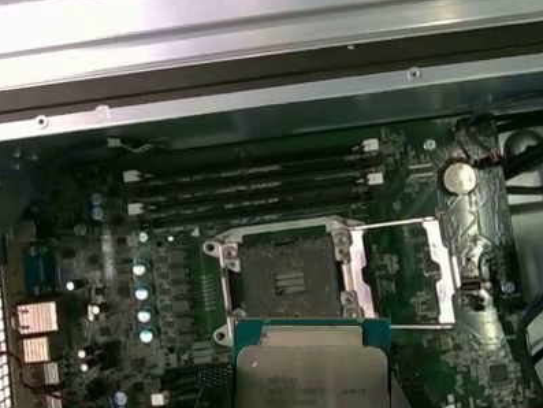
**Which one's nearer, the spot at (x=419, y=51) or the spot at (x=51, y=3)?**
The spot at (x=419, y=51).

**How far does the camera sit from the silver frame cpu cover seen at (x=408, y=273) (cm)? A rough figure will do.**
Roughly 34 cm.

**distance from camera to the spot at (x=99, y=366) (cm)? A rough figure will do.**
Roughly 34 cm.

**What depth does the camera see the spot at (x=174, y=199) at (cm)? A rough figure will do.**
Roughly 34 cm.

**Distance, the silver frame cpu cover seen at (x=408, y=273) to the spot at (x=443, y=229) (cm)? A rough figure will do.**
Roughly 4 cm.

